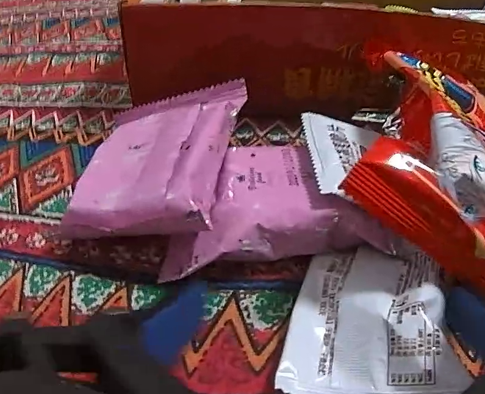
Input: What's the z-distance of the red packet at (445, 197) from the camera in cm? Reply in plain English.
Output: The estimated depth of the red packet at (445, 197) from the camera is 13.3 cm.
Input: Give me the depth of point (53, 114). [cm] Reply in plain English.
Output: Measured from the camera, point (53, 114) is 27.5 cm away.
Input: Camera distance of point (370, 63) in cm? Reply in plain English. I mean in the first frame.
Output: Measured from the camera, point (370, 63) is 23.1 cm away.
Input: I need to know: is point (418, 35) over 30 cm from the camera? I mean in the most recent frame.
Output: Nope
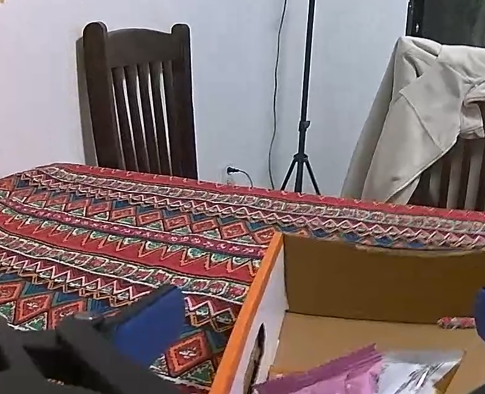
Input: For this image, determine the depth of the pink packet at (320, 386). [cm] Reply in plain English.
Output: The photo places the pink packet at (320, 386) at a depth of 21.2 cm.
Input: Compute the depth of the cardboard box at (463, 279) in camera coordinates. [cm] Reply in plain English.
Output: The estimated depth of the cardboard box at (463, 279) from the camera is 31.5 cm.
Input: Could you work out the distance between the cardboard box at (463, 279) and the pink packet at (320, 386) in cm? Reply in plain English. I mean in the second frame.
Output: The pink packet at (320, 386) lies at a distance from the cardboard box at (463, 279) of about 16.9 cm.
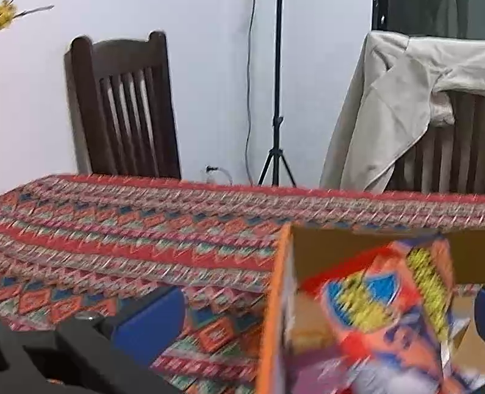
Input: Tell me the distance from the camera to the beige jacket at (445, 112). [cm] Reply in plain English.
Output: From where the picture was taken, the beige jacket at (445, 112) is about 107.0 cm away.
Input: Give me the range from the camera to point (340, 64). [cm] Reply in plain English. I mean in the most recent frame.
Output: Looking through the camera, point (340, 64) is about 177.3 cm away.
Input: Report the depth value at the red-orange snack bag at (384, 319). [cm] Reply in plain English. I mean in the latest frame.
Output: The distance between the lens and the red-orange snack bag at (384, 319) is 24.8 cm.
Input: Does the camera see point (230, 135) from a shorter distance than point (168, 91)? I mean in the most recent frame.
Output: Nope
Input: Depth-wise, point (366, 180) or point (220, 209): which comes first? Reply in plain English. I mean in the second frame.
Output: Looking at point (366, 180) and point (220, 209), the camera sits closer to point (220, 209).
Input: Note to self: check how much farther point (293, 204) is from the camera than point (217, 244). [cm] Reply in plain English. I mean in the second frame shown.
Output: With point (217, 244) set to zero depth, point (293, 204) sits at 11.0 cm.
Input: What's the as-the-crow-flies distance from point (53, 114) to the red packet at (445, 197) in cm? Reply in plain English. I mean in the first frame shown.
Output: A string stretched from point (53, 114) to the red packet at (445, 197) would measure 24.0 cm.
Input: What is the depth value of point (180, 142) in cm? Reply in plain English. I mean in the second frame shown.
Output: In camera coordinates, point (180, 142) has a depth of 112.2 cm.
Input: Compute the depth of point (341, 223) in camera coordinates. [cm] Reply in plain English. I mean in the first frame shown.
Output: The distance between the lens and point (341, 223) is 16.4 cm.
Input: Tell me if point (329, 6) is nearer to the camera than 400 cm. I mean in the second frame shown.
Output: Yep
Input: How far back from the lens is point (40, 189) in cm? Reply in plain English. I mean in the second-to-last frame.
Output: From where the picture was taken, point (40, 189) is about 61.9 cm away.
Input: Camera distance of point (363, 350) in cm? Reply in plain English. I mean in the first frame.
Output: The distance between the lens and point (363, 350) is 13.8 cm.
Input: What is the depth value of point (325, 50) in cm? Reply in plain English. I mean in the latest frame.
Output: The distance between the lens and point (325, 50) is 175.2 cm.
